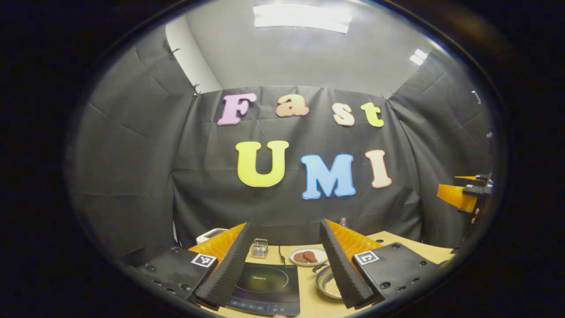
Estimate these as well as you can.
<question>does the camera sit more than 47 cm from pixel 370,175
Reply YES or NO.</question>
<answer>YES</answer>
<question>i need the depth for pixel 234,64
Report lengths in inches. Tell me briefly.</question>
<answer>The camera is separated from pixel 234,64 by 69.2 in.</answer>
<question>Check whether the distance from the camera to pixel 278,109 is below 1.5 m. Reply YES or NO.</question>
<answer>YES</answer>
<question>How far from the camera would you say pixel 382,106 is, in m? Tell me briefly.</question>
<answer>The distance from the camera to pixel 382,106 is 1.010 m.</answer>
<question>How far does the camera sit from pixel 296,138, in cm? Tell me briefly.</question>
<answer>Seen from the camera, pixel 296,138 lies at a depth of 93.3 cm.</answer>
